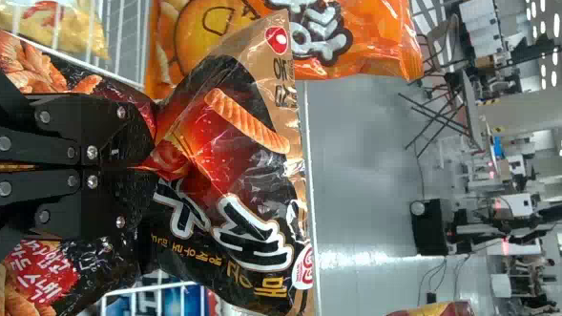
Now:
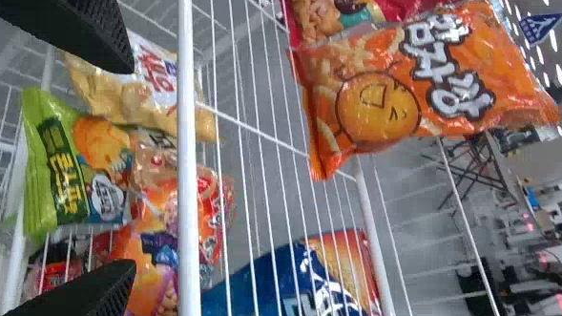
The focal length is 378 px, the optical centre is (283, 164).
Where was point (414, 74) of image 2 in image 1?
[269, 0]
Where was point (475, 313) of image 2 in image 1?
[420, 248]
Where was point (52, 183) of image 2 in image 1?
out of view
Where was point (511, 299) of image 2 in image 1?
[456, 238]
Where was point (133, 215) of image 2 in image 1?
out of view
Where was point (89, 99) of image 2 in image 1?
out of view
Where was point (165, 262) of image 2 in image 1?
hidden
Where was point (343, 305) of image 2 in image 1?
hidden
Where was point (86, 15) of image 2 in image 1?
moved
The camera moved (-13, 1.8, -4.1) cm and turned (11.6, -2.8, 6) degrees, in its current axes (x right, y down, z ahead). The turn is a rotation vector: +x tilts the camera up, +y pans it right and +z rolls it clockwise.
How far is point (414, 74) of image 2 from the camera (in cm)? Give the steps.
Match in image 1: (269, 0)
Lens distortion: small
With the camera's turn undone = (269, 0) rotated by (-11.6, 2.8, -6) degrees = (276, 86)
Parallax in x = 276 − 414 = -138 px
Pixels from centre = 276 − 283 = -7 px
Depth = (focal length × move right − pixels from centre × move ahead) ÷ parallax = (378 × (-13) − (-7) × (-4.1)) ÷ (-138) = (-4914 − 28.7) ÷ (-138) = -4942.7 ÷ (-138) = 35.8 cm
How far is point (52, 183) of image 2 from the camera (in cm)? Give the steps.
Match in image 1: out of view, so can't triangulate
Depth ≈ 39.8 cm
